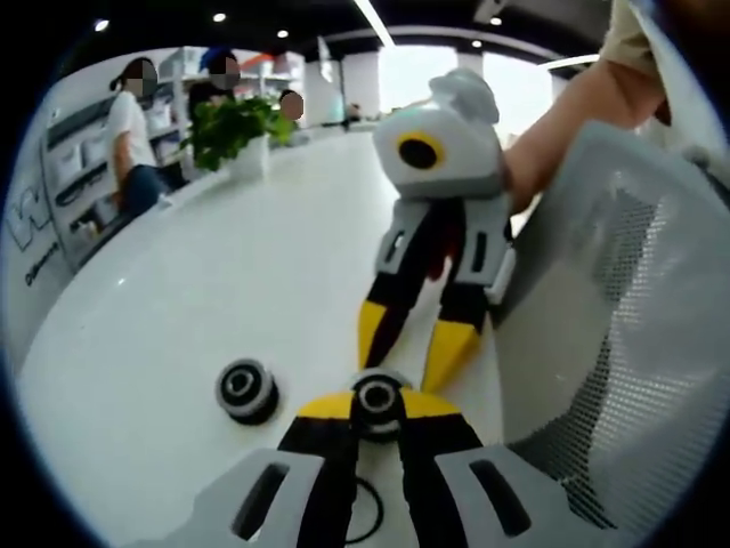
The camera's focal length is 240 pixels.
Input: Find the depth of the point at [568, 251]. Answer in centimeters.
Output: 14.9 centimeters
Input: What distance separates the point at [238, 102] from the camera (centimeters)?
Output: 48.3 centimeters
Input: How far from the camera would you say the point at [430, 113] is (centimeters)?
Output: 10.5 centimeters
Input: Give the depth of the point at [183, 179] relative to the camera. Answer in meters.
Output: 1.503 meters
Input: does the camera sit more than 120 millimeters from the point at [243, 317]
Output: yes
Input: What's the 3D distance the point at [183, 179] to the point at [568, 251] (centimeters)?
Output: 243.3 centimeters
